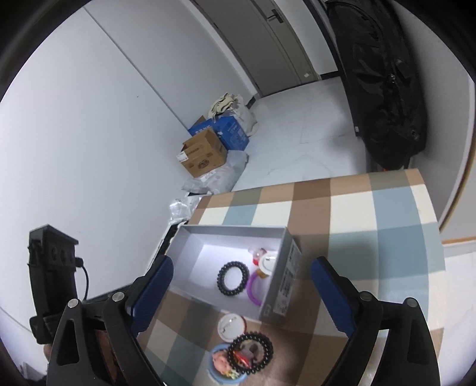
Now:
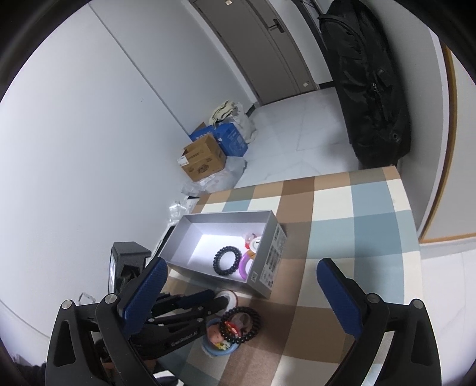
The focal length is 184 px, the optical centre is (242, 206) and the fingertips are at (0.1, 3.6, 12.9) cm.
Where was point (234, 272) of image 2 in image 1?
[241, 292]
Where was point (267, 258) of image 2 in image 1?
[281, 283]
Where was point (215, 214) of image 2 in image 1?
[218, 227]
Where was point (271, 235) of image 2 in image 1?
[286, 256]
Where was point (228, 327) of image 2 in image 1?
[237, 357]
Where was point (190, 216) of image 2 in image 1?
[189, 226]
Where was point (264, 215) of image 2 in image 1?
[277, 232]
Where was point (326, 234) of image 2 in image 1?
[346, 250]
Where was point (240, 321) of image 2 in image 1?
[250, 351]
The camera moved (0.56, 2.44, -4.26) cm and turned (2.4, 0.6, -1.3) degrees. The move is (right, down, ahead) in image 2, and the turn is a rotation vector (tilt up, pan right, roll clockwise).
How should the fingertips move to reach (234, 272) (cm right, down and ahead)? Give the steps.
In image 1: (241, 292)
Lens distortion: too large to triangulate
Depth by eye ≈ 25.9 cm
Right of the camera ≈ -1.2 cm
Down from the camera ≈ 9.7 cm
From the fingertips = (right, down, depth) − fingertips = (-1.2, 9.7, 25.9) − (0.1, 3.6, 12.9) = (-1.3, 6.1, 13.0) cm
Would the fingertips close on that exact spot? no
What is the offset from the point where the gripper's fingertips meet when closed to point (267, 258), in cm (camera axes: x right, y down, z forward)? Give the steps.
In image 1: (281, 283)
Lens distortion: too large to triangulate
Depth by eye ≈ 20.6 cm
Right of the camera ≈ 2.9 cm
Down from the camera ≈ 6.0 cm
From the fingertips = (right, down, depth) − fingertips = (2.9, 6.0, 20.6) − (0.1, 3.6, 12.9) = (2.8, 2.4, 7.7) cm
Would the fingertips close on that exact spot? no
